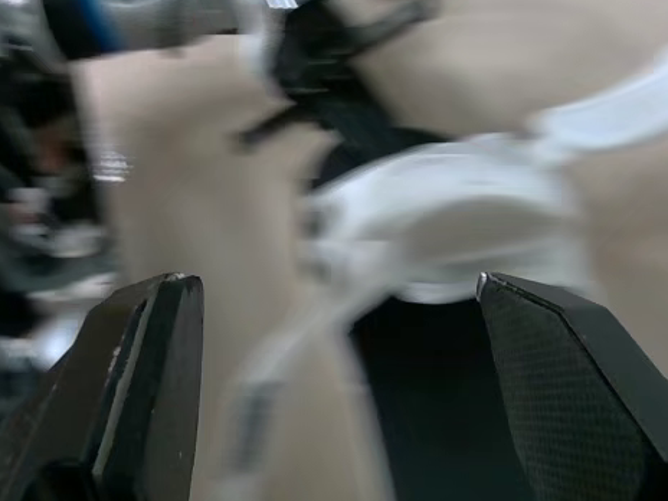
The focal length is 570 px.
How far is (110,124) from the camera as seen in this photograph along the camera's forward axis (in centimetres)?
40.3

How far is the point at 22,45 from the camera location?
0.331m

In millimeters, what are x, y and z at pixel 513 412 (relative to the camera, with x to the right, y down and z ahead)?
(29, 26, 95)

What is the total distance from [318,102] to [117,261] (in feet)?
0.500

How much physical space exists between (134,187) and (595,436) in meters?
0.335

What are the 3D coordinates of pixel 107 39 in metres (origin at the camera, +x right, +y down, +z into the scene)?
(-0.140, -0.130, 0.333)

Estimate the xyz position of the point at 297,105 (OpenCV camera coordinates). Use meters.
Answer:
(-0.020, -0.077, 0.298)

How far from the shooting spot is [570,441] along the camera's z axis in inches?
2.95

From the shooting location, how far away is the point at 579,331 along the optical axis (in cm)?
7.4

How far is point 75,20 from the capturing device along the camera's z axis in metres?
0.321

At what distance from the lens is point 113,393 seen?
60 mm

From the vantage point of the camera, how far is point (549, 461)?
81mm

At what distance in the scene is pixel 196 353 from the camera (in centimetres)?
8.7

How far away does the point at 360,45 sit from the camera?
27.6 centimetres
